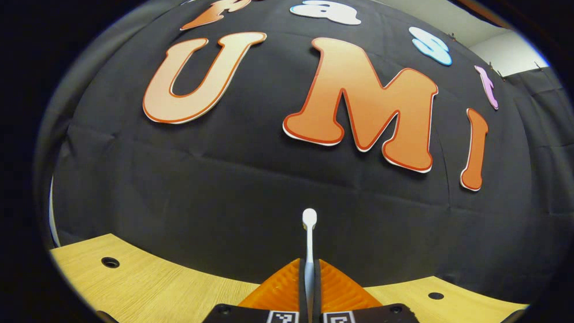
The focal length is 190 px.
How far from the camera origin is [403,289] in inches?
13.14

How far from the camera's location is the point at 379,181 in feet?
1.198

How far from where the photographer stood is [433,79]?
391 millimetres

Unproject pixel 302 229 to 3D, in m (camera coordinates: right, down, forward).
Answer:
(0.029, 0.156, 0.353)

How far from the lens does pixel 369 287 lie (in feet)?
1.169

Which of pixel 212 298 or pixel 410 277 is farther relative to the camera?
pixel 410 277

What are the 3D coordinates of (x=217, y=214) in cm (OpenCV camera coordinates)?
(-14.8, 11.9, 35.1)

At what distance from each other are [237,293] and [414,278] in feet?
1.659

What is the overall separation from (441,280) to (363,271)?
0.389 meters

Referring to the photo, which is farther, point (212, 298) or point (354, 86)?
point (354, 86)

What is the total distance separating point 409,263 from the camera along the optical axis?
0.348m

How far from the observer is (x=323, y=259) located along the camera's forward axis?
0.349 meters

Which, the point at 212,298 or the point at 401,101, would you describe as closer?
the point at 212,298

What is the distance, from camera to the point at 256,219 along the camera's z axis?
352 mm

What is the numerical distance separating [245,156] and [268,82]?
7.46 inches

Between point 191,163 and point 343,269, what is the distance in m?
0.435

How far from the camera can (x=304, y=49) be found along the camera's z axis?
15.02 inches

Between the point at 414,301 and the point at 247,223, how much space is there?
50.2 cm

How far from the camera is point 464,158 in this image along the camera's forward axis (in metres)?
0.370

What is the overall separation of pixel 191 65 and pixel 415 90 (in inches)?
23.24

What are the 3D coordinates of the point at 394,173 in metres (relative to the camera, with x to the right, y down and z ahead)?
(0.242, 0.025, 0.366)
